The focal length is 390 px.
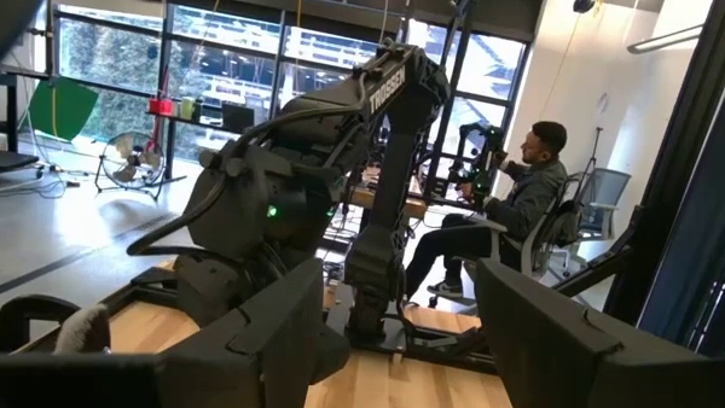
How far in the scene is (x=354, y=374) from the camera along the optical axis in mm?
529

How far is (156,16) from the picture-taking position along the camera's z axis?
402.3 cm

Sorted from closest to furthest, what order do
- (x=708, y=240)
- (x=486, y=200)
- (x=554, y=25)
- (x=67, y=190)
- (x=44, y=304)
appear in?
(x=44, y=304)
(x=486, y=200)
(x=708, y=240)
(x=67, y=190)
(x=554, y=25)

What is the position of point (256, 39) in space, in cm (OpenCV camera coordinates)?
(-107.9, -168.2, 401.5)

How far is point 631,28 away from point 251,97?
12.410ft

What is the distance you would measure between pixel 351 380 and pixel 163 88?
14.439 feet

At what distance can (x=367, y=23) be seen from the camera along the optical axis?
3.910 meters

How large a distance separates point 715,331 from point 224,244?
2.827 meters

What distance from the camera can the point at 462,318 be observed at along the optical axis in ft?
2.397

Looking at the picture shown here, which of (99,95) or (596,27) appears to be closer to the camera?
(596,27)

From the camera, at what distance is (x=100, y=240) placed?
105.66 inches

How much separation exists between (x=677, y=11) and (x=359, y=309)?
4351 mm

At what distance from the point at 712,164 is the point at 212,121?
398.6 centimetres

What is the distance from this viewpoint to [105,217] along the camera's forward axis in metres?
3.097

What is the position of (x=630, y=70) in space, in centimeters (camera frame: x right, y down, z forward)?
(257.9, -128.6, 372.6)

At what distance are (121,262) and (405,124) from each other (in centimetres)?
255.5

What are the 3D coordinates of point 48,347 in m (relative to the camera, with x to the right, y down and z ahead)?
(-0.369, 0.169, 0.456)

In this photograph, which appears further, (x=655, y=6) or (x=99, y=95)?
(x=99, y=95)

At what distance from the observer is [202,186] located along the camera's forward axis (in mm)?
271

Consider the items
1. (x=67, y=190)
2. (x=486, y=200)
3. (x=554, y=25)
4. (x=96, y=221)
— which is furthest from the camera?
(x=554, y=25)

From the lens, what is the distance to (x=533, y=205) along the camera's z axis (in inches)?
81.28

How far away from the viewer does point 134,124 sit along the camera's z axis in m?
4.113

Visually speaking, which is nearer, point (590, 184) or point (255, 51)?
point (590, 184)
